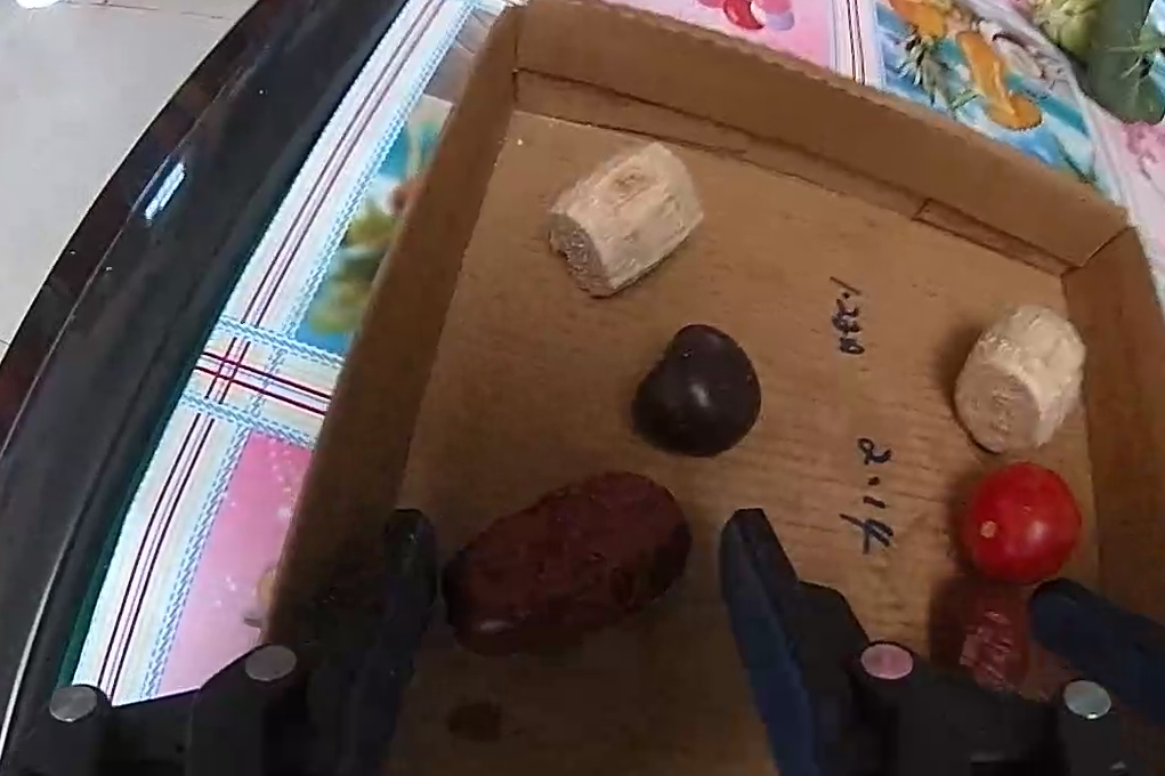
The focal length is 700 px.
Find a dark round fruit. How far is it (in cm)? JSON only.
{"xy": [695, 390], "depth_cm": 13.7}
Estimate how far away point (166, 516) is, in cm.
12.7
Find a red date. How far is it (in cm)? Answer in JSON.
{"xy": [567, 575], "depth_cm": 11.2}
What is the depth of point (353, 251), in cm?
16.3
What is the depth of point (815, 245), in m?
0.184
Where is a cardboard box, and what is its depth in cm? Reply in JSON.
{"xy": [402, 305], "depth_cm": 13.0}
